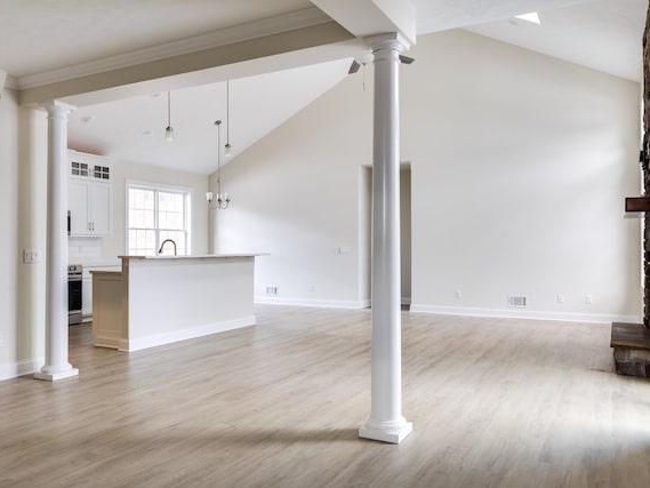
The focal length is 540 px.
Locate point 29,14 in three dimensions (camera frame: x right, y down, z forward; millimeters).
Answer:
(-1875, -1455, 3371)

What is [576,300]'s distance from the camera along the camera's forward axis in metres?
7.99

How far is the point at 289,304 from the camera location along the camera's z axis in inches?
403

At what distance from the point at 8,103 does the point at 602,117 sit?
7543 millimetres

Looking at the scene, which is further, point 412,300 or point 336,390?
point 412,300

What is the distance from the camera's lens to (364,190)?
998 cm

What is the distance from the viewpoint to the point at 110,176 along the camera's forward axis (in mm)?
8834

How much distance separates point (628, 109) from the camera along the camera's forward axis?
7696 millimetres

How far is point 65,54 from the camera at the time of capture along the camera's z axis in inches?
165

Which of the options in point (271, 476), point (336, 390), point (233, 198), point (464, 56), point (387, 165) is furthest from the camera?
point (233, 198)

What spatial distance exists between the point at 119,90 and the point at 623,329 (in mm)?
5229

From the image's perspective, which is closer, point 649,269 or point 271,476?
point 271,476

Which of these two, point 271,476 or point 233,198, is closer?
point 271,476

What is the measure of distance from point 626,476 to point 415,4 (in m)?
2.88

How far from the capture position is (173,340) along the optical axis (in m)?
6.36

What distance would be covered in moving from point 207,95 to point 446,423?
654 centimetres

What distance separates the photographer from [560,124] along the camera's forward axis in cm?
810

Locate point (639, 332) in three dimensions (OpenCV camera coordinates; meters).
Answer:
(3.05, 0.86, 5.27)

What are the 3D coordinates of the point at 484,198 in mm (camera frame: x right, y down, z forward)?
(2549, -729, 8597)

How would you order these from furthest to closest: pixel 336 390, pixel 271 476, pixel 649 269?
pixel 649 269 → pixel 336 390 → pixel 271 476

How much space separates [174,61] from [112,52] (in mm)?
540

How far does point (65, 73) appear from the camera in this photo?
4555 millimetres

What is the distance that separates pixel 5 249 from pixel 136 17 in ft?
8.24
